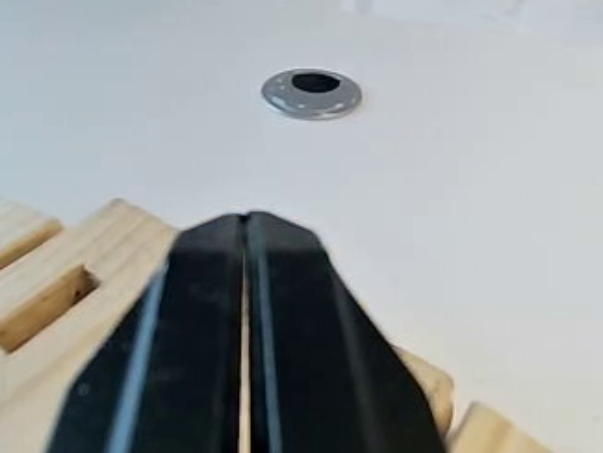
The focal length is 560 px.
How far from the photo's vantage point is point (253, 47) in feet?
1.235

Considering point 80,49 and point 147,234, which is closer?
point 147,234

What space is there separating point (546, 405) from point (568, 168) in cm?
13.9

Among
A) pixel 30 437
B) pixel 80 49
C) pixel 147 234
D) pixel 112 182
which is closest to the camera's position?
pixel 30 437

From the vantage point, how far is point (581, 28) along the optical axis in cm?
42.4

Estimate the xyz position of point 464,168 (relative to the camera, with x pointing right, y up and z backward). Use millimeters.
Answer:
(76, 28, -279)

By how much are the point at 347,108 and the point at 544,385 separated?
0.177 m

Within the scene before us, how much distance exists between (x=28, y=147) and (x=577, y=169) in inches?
10.52

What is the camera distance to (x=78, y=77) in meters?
0.331

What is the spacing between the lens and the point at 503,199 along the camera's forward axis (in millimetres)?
261

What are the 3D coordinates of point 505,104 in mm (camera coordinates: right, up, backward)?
(112, 68, -329)

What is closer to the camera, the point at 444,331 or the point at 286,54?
the point at 444,331

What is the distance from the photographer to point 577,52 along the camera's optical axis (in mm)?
385

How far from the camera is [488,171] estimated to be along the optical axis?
27.8 centimetres

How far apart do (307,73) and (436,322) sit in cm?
19.2

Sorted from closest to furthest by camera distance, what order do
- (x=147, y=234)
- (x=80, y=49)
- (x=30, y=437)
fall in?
(x=30, y=437), (x=147, y=234), (x=80, y=49)

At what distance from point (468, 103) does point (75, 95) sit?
0.739ft

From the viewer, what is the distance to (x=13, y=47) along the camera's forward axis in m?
0.360

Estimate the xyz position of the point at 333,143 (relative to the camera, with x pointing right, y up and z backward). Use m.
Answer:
(0.016, 0.042, -0.289)

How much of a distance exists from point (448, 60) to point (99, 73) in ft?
0.726

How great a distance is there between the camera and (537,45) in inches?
15.55

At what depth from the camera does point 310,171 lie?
0.269 m

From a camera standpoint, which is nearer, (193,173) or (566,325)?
(566,325)
